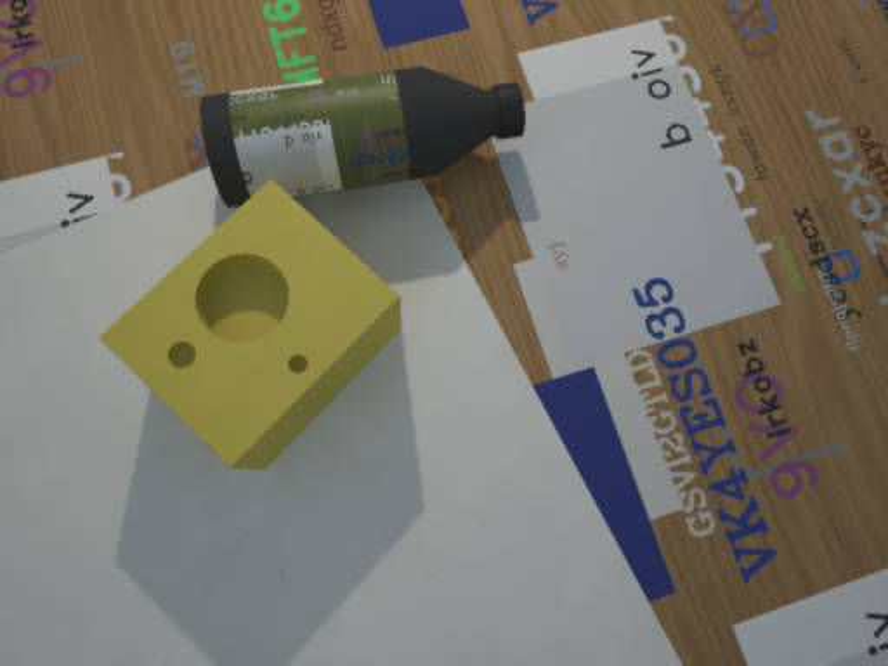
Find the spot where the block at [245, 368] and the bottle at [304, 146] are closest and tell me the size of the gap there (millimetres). 10
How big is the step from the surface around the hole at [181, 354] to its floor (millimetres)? 7
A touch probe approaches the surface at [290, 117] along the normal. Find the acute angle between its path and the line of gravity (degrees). 5
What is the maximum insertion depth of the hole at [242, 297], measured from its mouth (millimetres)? 17
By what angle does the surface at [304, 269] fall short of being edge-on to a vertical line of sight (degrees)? 90
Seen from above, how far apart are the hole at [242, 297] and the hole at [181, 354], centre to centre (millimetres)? 37
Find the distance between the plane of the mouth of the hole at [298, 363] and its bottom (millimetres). 6
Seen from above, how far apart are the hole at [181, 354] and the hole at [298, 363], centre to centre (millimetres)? 52
